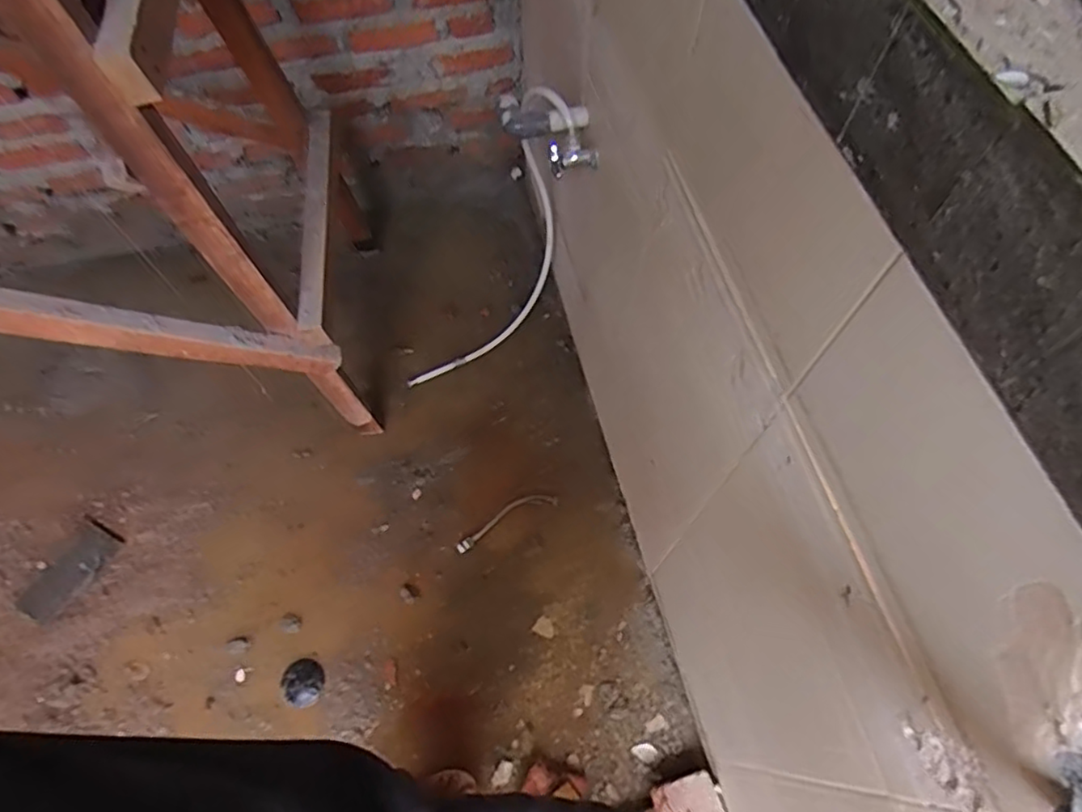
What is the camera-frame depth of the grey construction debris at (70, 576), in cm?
127.6
